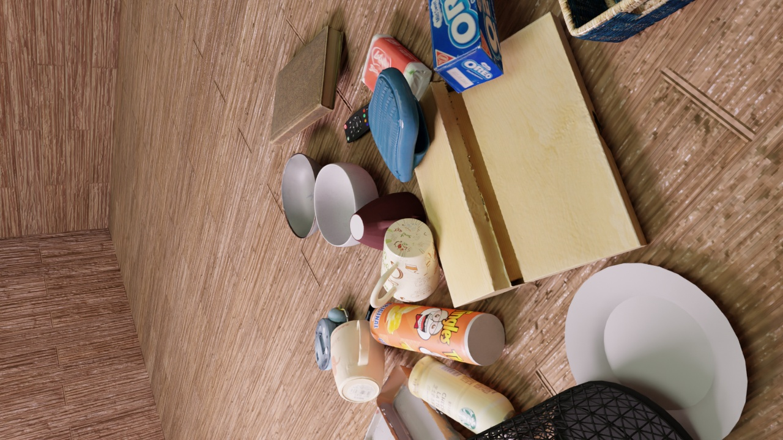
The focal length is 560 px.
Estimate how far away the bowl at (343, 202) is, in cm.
88.5
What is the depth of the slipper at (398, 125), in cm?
65.7
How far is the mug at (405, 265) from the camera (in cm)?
72.0
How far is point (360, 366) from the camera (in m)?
0.81
